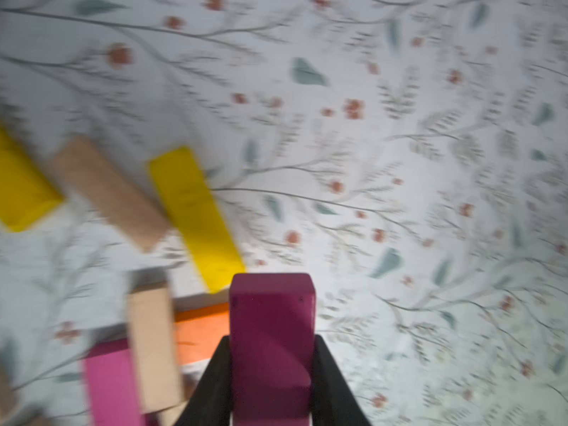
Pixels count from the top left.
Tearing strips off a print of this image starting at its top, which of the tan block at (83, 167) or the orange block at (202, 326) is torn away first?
the tan block
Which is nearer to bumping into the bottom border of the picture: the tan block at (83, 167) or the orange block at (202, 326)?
the orange block
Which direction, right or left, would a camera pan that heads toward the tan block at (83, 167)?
left
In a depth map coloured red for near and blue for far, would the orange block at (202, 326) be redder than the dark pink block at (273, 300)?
no
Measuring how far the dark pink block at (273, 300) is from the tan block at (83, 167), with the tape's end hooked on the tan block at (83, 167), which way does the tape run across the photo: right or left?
right
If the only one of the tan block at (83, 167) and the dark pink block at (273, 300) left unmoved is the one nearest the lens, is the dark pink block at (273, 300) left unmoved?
yes
